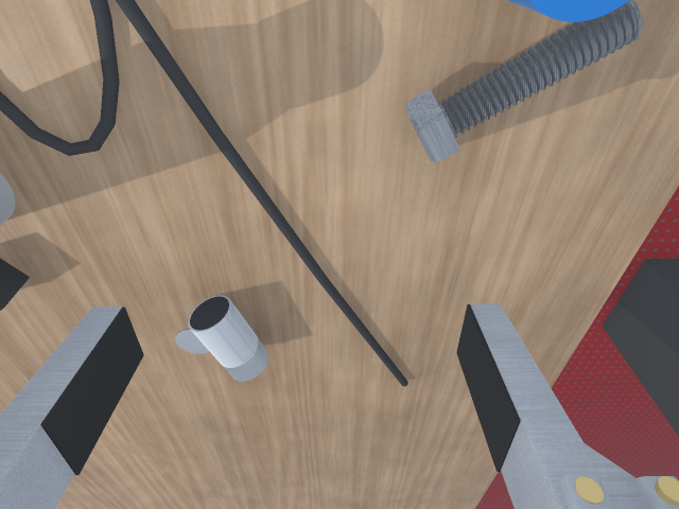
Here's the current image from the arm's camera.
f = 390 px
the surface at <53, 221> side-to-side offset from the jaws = 0.13 m to the left.
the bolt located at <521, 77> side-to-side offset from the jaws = 0.08 m to the right.
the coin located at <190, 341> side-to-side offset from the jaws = 0.08 m to the left.
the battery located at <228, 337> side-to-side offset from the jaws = 0.05 m to the left.
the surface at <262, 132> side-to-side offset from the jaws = 0.02 m to the left.
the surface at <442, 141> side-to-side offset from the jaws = 0.05 m to the right.
